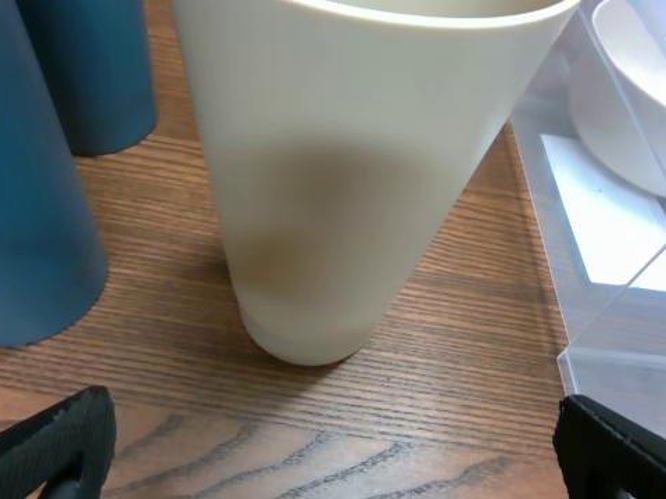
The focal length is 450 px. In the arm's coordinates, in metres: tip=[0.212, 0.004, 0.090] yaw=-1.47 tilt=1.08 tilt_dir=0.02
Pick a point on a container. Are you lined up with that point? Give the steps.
Container: at (652, 92)
Where the gripper would land if lowered vertically: (297, 486)
Error right in the image ~ 0.127 m
Error up in the image ~ 0.129 m
Image right, in the arm's axes = (cos(yaw), sin(yaw)) = (cos(-1.47), sin(-1.47)) = (0.101, -0.995)
Image up, in the arm's axes = (-sin(yaw), cos(yaw)) = (0.995, 0.101)
Move = error right * image right + error up * image up = 0.127 * (0.101, -0.995) + 0.129 * (0.995, 0.101) = (0.141, -0.113) m
Goal = tip + move = (0.212, 0.004) + (0.141, -0.113) = (0.353, -0.109) m
Length of the move = sqrt(0.141**2 + (-0.113)**2) = 0.181 m
Lined up (within 0.02 m)? 0.181 >= 0.02, so no
